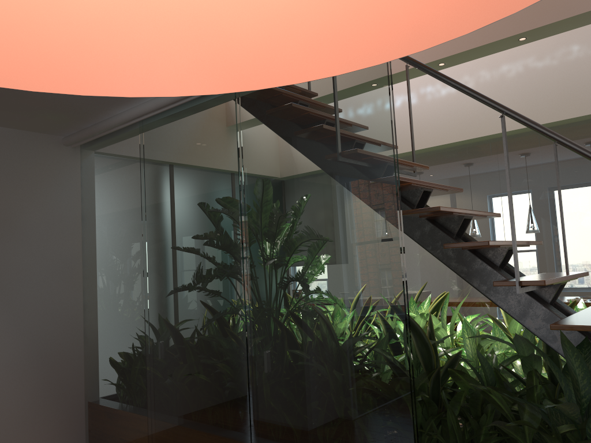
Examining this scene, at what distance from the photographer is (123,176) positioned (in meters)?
3.50

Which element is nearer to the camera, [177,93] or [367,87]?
[177,93]

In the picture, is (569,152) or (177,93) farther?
(569,152)

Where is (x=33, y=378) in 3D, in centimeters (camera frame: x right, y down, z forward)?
(-179, 107, 350)

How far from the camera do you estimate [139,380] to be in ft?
10.8

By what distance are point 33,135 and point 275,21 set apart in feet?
12.8

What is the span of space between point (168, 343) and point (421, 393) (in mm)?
1501

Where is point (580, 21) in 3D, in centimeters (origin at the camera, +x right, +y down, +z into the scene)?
(177, -124, 318)

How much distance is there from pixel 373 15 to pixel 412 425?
2.01 metres

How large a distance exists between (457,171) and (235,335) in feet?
8.91

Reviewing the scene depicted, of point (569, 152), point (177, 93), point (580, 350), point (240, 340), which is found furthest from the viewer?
point (569, 152)

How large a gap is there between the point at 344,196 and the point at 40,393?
8.78 feet

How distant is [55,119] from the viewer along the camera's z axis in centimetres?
339

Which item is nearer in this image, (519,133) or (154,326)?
(154,326)

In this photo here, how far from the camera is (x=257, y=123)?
262 cm

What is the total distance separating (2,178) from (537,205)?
3.96m

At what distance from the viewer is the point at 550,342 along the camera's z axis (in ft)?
7.08

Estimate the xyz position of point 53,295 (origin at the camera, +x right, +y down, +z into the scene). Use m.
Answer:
(-1.73, 0.53, 3.66)

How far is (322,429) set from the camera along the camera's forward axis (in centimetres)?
229

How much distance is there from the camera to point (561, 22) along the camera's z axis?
10.4 ft

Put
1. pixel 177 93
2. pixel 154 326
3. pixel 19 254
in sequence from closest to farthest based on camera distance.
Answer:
pixel 177 93
pixel 154 326
pixel 19 254

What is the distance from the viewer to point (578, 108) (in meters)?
3.76

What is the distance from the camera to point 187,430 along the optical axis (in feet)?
9.56
